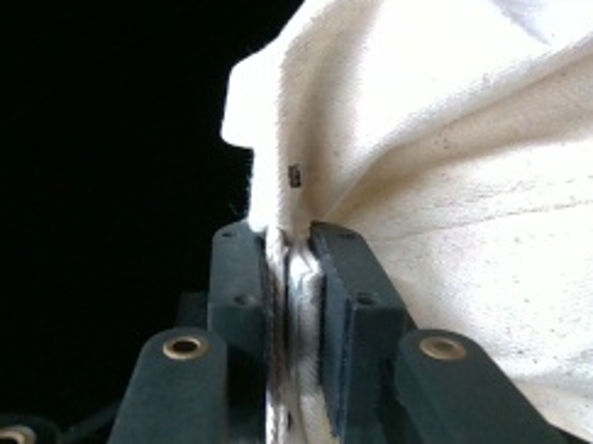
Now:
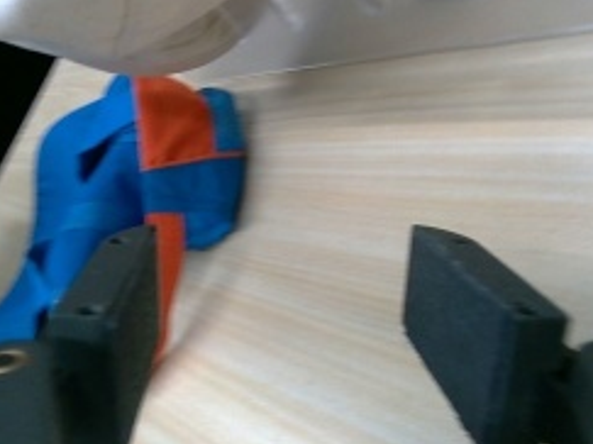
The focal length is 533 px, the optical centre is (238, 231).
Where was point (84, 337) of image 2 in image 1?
on the gripper
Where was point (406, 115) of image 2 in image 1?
out of view
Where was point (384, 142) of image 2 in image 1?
out of view
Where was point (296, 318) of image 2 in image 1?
out of view
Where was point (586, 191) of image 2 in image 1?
out of view
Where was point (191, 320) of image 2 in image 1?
out of view
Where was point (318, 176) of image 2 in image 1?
out of view
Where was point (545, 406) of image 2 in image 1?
on the gripper
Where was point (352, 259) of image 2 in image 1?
out of view
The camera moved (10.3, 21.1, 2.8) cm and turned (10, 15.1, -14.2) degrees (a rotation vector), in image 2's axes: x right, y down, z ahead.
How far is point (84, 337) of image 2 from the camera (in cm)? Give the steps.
Match in image 1: it moves with the camera, so can't triangulate
Estimated depth ≈ 6.9 cm
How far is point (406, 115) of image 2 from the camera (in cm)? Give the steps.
Match in image 1: out of view, so can't triangulate
Estimated depth ≈ 20.3 cm
